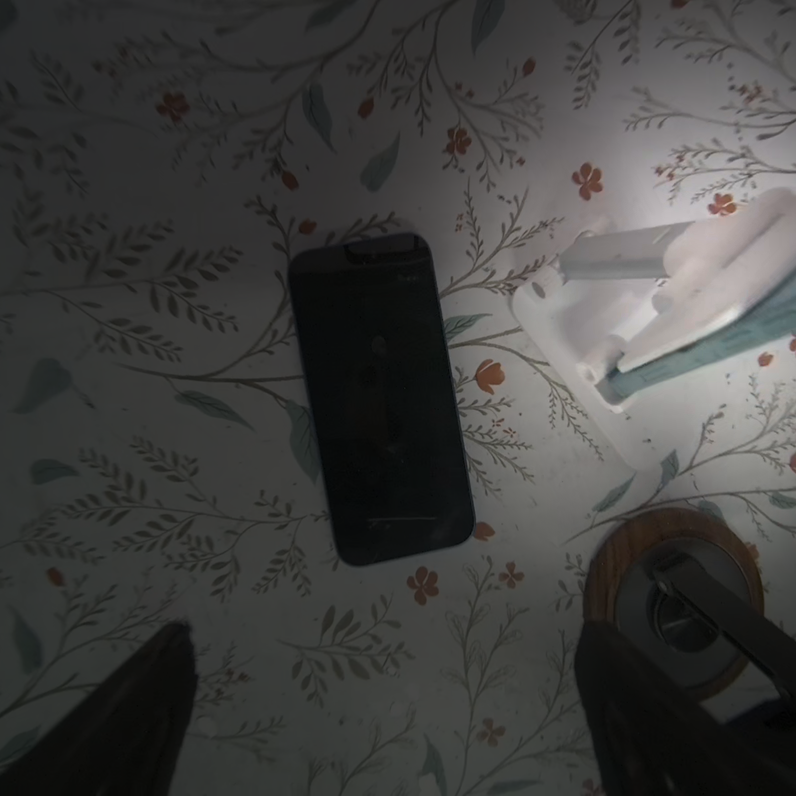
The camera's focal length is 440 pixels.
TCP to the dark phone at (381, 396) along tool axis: 13 cm
